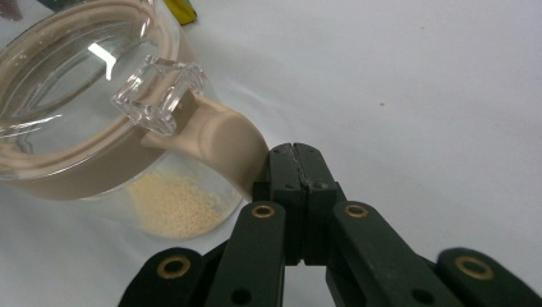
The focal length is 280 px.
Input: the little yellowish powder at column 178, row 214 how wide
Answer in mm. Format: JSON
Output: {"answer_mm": 40}
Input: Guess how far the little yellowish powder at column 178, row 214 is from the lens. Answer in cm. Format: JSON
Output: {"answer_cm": 16.0}
